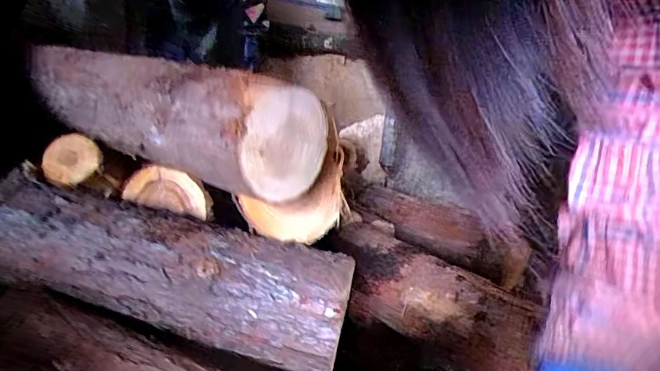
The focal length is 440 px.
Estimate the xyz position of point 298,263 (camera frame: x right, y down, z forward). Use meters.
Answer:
(-0.040, 0.098, 0.546)

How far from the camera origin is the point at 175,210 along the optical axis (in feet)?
2.352

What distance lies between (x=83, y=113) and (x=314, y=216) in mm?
364

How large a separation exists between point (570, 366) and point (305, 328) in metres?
0.309

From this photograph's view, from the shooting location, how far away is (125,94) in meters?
0.545

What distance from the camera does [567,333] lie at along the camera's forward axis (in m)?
0.269

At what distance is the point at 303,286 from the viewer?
0.522 m

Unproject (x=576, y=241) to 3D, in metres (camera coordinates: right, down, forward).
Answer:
(0.167, 0.038, 0.295)

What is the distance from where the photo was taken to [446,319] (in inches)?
28.63

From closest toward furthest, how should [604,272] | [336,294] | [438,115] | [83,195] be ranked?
[604,272]
[336,294]
[83,195]
[438,115]

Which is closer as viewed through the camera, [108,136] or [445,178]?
[108,136]

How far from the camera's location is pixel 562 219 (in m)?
0.313

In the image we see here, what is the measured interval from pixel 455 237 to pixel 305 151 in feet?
2.819

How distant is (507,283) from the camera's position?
1118 mm

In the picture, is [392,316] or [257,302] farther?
[392,316]

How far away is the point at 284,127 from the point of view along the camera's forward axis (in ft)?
1.464

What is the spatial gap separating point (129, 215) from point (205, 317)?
0.562 ft

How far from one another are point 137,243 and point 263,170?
0.713 feet

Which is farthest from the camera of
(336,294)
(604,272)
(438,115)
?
(438,115)

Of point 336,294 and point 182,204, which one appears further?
point 182,204

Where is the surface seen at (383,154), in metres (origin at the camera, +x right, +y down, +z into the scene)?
(0.191, -0.112, 1.555)

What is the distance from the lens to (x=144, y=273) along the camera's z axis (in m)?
0.530

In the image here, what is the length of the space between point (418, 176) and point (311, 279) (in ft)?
3.265
